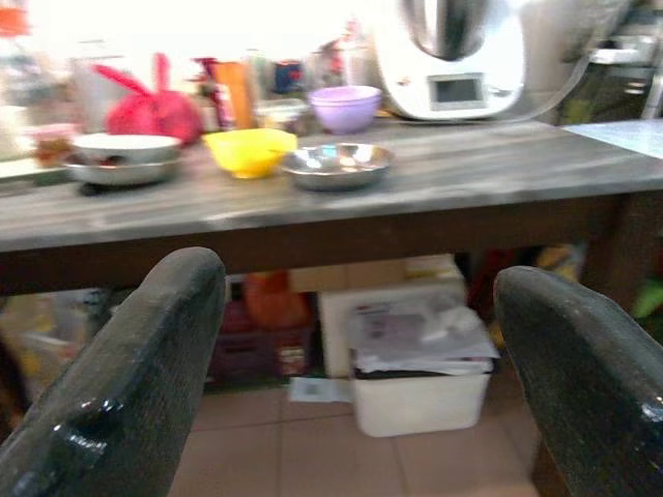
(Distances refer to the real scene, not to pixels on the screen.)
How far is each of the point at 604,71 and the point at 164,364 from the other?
3.720ft

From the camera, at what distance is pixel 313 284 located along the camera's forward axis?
3.558ft

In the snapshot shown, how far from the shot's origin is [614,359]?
6.4 cm

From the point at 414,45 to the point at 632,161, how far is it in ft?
1.652

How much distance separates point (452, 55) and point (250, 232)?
2.031 feet

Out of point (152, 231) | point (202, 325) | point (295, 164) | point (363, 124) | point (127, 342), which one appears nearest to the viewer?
point (127, 342)

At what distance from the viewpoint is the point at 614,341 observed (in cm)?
6.6

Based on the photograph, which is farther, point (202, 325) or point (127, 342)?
point (202, 325)

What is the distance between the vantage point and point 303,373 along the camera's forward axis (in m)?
1.214

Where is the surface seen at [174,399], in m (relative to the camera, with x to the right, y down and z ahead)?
(-0.027, 0.026, 0.070)

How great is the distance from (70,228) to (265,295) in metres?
0.656

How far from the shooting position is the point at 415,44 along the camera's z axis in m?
0.886

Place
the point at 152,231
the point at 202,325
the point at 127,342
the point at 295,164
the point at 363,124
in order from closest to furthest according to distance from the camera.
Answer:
1. the point at 127,342
2. the point at 202,325
3. the point at 152,231
4. the point at 295,164
5. the point at 363,124

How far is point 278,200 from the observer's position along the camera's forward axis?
524 mm

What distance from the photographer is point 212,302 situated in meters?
0.091

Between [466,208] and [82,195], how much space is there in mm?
531

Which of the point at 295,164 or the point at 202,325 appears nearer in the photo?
the point at 202,325

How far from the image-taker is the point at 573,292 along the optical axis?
0.079m

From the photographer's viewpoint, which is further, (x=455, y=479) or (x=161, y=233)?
(x=455, y=479)

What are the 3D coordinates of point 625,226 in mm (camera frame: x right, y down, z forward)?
(375, -27, 539)

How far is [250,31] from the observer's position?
101.7 cm

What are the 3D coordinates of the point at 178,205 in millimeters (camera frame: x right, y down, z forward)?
(-200, -53, 535)

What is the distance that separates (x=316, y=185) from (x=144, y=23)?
2.566 feet
